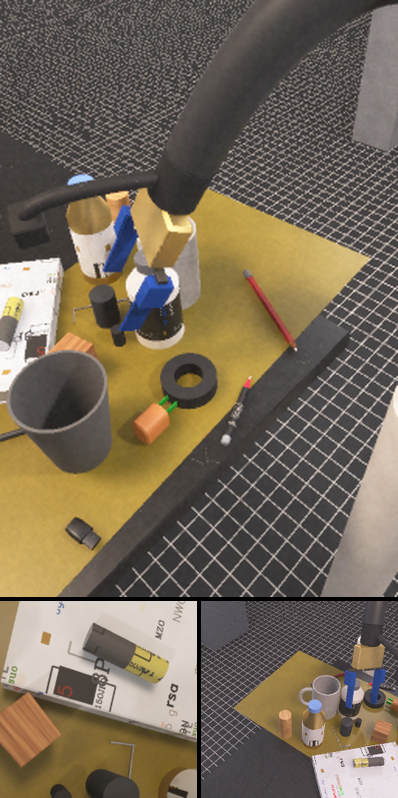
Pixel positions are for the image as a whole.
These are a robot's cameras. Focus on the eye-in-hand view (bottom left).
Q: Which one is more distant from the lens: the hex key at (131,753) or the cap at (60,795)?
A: the hex key
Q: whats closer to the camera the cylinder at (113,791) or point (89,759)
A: the cylinder at (113,791)
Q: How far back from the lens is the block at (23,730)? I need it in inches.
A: 5.8 in
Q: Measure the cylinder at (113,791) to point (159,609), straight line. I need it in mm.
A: 168 mm
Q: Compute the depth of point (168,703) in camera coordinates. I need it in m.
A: 0.221 m
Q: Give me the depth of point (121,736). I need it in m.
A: 0.224 m
